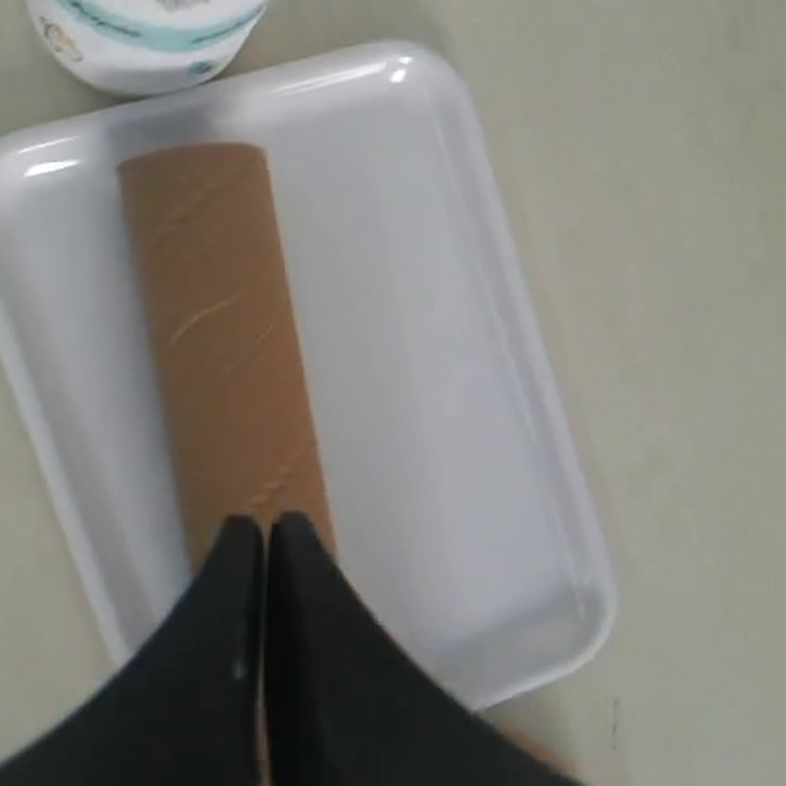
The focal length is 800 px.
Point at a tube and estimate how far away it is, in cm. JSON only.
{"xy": [218, 361], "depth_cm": 25.5}
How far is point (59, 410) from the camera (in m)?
0.291
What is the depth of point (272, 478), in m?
0.258
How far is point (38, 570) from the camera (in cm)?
29.2
